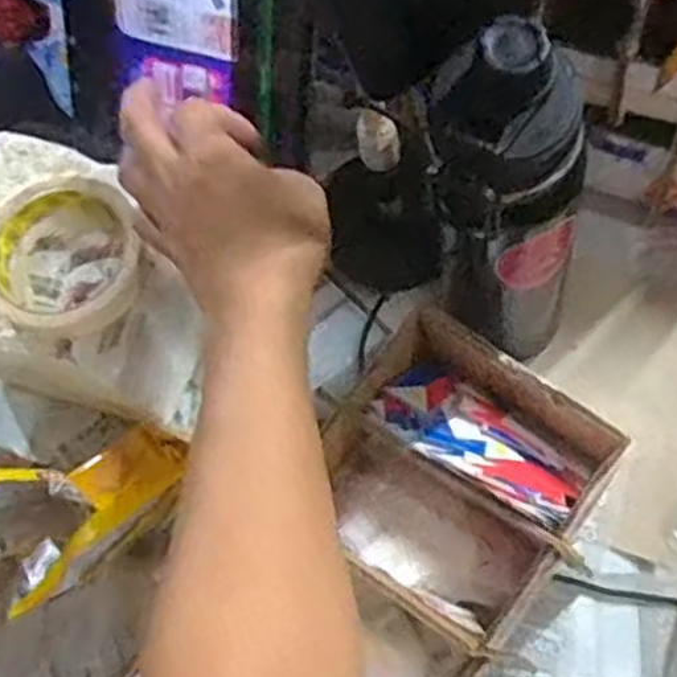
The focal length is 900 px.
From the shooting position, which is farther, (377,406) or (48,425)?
(48,425)

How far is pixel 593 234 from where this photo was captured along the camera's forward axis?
62.3cm

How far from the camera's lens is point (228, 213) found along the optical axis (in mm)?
443

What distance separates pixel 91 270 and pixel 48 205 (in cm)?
4.8

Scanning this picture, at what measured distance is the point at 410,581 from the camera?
0.520 metres

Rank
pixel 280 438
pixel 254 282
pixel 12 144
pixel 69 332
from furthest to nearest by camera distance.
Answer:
pixel 12 144
pixel 69 332
pixel 254 282
pixel 280 438

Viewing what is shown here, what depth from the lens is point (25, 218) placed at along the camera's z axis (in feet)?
1.820

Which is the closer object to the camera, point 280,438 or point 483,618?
point 280,438

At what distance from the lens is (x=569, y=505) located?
1.706 feet

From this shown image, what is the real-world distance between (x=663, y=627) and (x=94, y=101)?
18.70 inches

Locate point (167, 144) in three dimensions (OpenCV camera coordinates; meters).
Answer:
(-0.086, -0.099, 0.474)

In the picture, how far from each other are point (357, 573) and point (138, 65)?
1.048 feet

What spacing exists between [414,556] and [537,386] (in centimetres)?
12.6

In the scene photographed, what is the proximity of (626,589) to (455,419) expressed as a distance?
15.1cm

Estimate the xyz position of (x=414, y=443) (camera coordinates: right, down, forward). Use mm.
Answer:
(44, 61, 515)

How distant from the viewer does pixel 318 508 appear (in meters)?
0.380

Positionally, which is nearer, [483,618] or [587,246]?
[483,618]

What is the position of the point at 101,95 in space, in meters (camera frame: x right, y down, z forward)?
(-0.142, -0.147, 0.570)

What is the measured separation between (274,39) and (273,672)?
0.343 metres

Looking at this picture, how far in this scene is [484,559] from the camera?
0.535 metres

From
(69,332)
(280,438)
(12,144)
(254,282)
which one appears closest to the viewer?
(280,438)

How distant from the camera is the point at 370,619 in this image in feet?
1.731

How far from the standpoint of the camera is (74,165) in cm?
57.4
